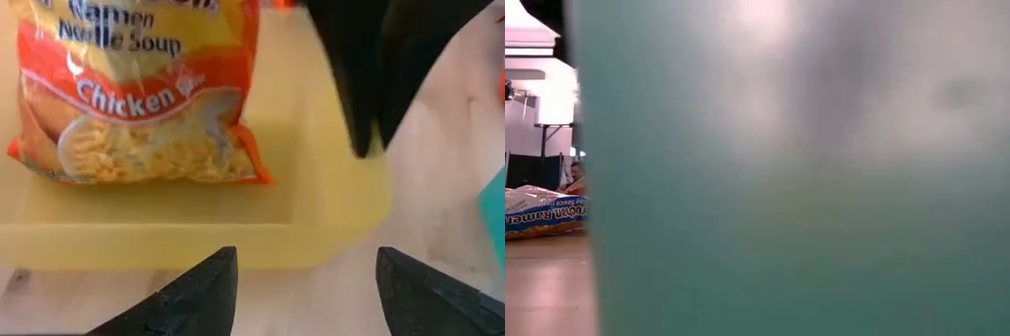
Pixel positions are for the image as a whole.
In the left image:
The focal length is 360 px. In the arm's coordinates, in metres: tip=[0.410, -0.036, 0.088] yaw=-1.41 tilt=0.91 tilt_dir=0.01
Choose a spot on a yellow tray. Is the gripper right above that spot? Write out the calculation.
Yellow tray: at (305, 162)
Going straight down, the gripper lands at: (262, 325)
Gap right in the picture ≈ 0.026 m
Gap up in the picture ≈ 0.103 m
Picture right, in the arm's axes = (cos(yaw), sin(yaw)) = (cos(-1.41), sin(-1.41)) = (0.160, -0.987)
Picture up, in the arm's axes = (-sin(yaw), cos(yaw)) = (0.987, 0.160)
Move = gap right · picture right + gap up · picture up = 0.026 · (0.160, -0.987) + 0.103 · (0.987, 0.160) = (0.106, -0.009) m
Target = tip + move = (0.410, -0.036) + (0.106, -0.009) = (0.516, -0.045) m
Length of the move = √(0.106² + (-0.009)²) = 0.106 m
Lined up (within 0.02 m)? 0.106 ≥ 0.02, so no
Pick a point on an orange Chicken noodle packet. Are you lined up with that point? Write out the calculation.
Orange Chicken noodle packet: at (134, 96)
Going straight down, the gripper lands at: (262, 325)
Gap right in the picture ≈ -0.069 m
Gap up in the picture ≈ 0.081 m
Picture right, in the arm's axes = (cos(yaw), sin(yaw)) = (cos(-1.41), sin(-1.41)) = (0.160, -0.987)
Picture up, in the arm's axes = (-sin(yaw), cos(yaw)) = (0.987, 0.160)
Move = gap right · picture right + gap up · picture up = -0.069 · (0.160, -0.987) + 0.081 · (0.987, 0.160) = (0.069, 0.081) m
Target = tip + move = (0.410, -0.036) + (0.069, 0.081) = (0.479, 0.045) m
Length of the move = √(0.069² + 0.081²) = 0.106 m
Lined up (within 0.02 m)? 0.106 ≥ 0.02, so no
